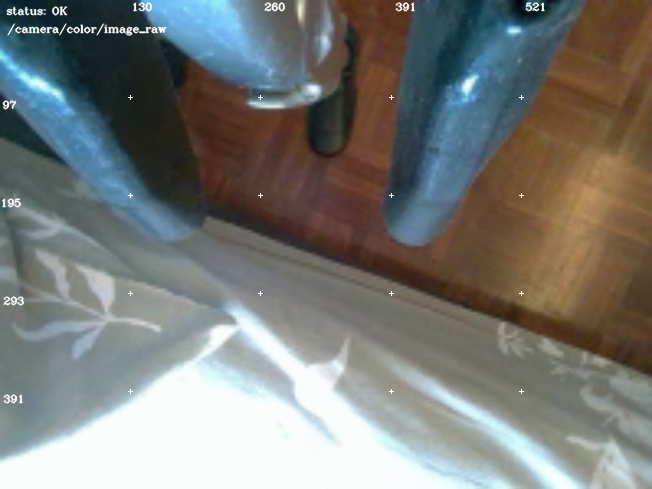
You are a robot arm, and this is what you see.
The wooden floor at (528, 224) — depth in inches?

25.8

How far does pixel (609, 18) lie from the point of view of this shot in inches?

24.8

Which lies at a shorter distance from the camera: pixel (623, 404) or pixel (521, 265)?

pixel (623, 404)

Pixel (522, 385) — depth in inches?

12.4

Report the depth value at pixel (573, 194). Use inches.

25.5

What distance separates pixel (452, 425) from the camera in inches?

10.4

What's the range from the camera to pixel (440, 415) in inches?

10.5

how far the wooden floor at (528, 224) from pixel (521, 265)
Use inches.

2.6

